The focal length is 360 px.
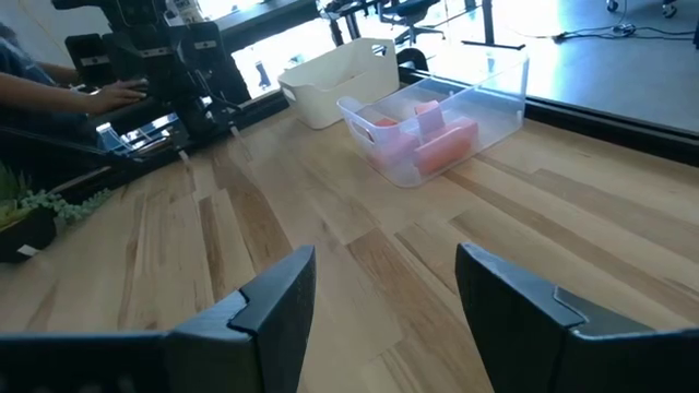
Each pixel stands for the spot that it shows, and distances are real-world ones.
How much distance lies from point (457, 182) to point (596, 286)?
0.554 feet

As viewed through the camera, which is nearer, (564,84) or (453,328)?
(453,328)

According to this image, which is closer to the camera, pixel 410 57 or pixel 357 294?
pixel 357 294

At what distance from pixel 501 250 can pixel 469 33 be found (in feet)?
13.298

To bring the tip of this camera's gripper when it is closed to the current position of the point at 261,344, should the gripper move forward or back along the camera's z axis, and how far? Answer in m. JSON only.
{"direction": "back", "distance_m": 0.047}

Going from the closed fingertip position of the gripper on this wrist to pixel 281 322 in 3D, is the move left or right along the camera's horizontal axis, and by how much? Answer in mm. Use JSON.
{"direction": "left", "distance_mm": 26}

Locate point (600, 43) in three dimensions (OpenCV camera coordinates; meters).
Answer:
(1.843, -1.176, 2.657)

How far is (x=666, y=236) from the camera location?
258 millimetres

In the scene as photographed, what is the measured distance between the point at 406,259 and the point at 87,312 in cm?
35.3

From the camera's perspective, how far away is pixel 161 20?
50.4 cm

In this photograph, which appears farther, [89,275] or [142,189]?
[142,189]

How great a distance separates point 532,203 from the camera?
32.4cm

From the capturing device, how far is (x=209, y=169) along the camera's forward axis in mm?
606

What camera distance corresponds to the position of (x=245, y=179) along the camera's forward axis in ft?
1.754

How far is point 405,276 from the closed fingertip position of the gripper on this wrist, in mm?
198

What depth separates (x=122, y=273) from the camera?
1.393 ft

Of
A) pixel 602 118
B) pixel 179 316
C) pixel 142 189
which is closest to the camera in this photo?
pixel 179 316

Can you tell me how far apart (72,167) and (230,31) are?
22.15 inches

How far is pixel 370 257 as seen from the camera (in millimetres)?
329

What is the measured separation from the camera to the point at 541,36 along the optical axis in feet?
10.197

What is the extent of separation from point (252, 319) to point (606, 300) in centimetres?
25.6

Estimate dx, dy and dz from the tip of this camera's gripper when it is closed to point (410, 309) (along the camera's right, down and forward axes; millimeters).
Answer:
(31, 67, 163)

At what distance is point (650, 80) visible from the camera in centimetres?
204.2

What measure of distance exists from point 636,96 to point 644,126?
2.114 m

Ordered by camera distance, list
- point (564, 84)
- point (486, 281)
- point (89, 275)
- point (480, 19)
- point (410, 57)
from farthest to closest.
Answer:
point (480, 19)
point (564, 84)
point (410, 57)
point (89, 275)
point (486, 281)

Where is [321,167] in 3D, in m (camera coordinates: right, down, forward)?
(-0.049, -0.043, 0.497)

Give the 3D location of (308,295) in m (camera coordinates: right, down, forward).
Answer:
(-0.013, 0.026, 0.094)
